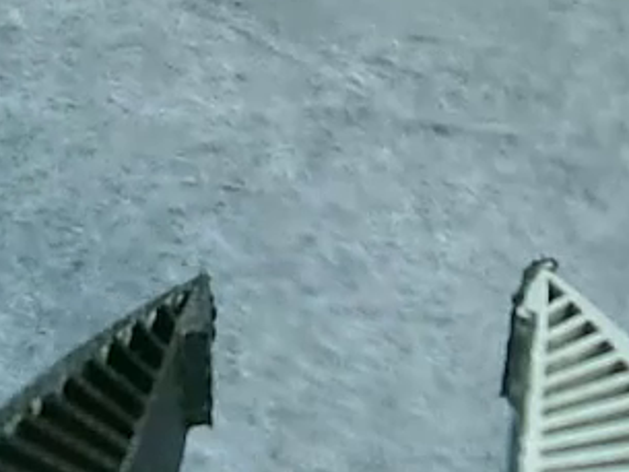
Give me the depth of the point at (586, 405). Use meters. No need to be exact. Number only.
0.10
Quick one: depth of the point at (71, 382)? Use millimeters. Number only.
108
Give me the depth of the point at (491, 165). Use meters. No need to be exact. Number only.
0.23
